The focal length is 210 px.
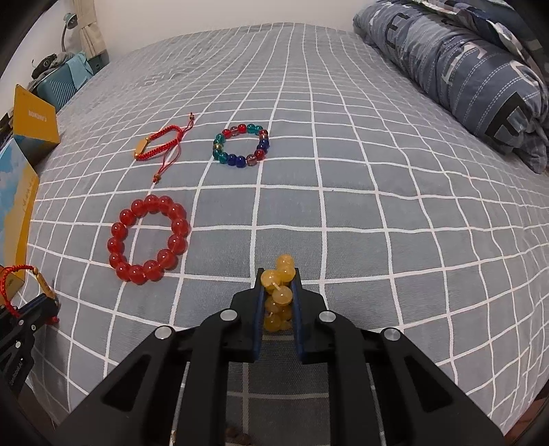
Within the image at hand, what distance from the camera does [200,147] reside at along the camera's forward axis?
200 millimetres

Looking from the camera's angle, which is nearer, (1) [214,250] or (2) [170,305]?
(2) [170,305]

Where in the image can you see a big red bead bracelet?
[149, 238]

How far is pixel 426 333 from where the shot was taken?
103 millimetres

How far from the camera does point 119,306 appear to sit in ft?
0.360

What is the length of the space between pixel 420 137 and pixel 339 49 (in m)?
0.592

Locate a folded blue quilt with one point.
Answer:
(463, 61)

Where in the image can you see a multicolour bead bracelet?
(242, 145)

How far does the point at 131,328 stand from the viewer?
0.336ft

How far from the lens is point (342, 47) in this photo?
54.6 centimetres

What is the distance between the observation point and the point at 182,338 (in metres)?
0.063

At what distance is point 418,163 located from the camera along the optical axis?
189 mm

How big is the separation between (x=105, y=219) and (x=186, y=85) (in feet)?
1.157

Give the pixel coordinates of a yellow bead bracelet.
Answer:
[278, 284]

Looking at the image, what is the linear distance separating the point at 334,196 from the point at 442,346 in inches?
5.70

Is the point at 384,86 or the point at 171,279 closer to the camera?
the point at 171,279

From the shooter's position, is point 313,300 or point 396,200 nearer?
point 313,300

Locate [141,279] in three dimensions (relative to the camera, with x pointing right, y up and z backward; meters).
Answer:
(-0.097, -0.039, -0.121)

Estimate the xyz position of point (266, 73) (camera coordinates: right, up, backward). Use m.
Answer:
(-0.029, 0.324, -0.374)

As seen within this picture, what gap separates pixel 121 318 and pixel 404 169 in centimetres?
27.5

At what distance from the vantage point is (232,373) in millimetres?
96
